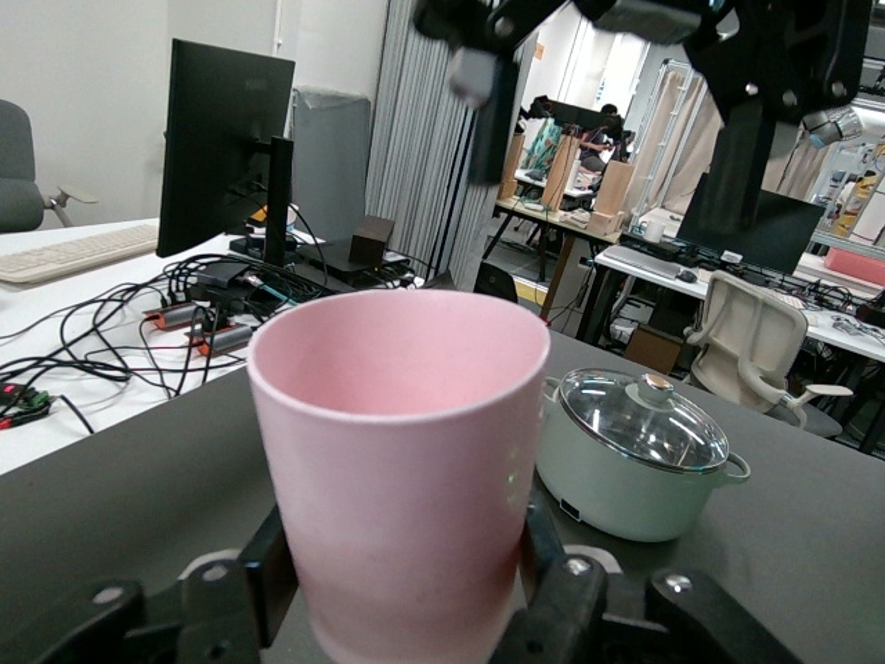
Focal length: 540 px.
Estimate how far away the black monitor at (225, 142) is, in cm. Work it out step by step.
True size ≈ 31.1 cm
Opposite edges: (219, 234), (233, 50)
Size in pixels = sqrt((233 - 219)^2 + (234 - 50)^2) = 185 px
Distance = focal length * true size / size in pixels = 540 * 31.1 / 185 = 90.8 cm
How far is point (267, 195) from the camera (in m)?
1.045
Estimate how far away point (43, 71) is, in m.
1.921
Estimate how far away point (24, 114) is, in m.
1.740
